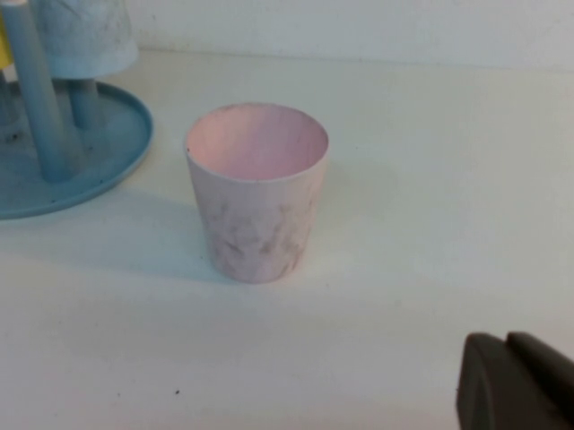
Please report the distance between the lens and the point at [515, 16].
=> 20.4 inches
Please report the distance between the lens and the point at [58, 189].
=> 14.4 inches
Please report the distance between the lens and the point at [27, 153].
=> 15.6 inches
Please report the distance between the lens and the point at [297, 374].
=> 10.6 inches
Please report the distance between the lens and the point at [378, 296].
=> 12.2 inches
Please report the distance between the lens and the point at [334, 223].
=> 13.8 inches
